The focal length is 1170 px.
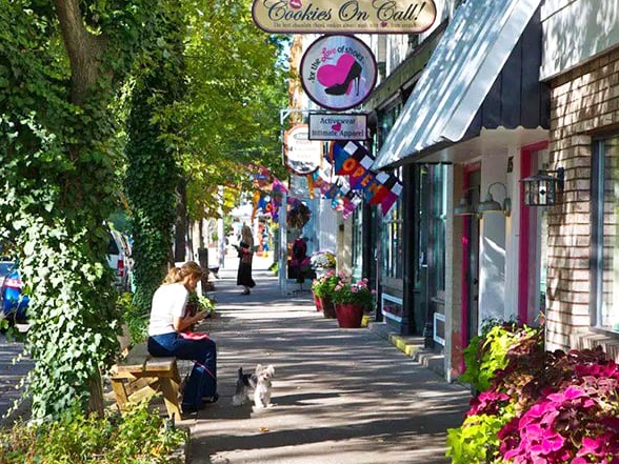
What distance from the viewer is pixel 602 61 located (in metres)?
7.95

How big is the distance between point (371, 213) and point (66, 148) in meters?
16.7

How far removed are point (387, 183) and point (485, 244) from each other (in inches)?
291

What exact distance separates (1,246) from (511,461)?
4.26 metres

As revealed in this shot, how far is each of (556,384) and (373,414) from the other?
4551 mm

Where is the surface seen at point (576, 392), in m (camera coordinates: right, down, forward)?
(1.57, 0.95, 6.88)

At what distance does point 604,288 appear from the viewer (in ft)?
26.8

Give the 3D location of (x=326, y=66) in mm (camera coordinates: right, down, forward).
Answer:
(278, -2644, 18790)

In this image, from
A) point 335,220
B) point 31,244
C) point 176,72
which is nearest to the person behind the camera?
point 31,244

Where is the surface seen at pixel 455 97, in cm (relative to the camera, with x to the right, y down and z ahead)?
(118, -109, 954)

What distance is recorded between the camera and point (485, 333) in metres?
11.2

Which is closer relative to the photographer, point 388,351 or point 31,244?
point 31,244

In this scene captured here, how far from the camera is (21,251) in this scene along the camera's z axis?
8946mm

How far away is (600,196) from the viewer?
827cm

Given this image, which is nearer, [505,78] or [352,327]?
[505,78]

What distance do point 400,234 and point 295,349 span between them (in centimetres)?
378

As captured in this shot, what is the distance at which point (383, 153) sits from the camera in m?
13.9

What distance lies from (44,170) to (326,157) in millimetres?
19587

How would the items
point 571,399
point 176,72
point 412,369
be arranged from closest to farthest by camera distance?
point 571,399 < point 412,369 < point 176,72

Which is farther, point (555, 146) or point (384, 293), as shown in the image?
point (384, 293)

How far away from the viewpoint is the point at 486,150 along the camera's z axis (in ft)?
40.6

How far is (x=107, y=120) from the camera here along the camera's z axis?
30.5ft

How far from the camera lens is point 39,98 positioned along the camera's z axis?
8691mm
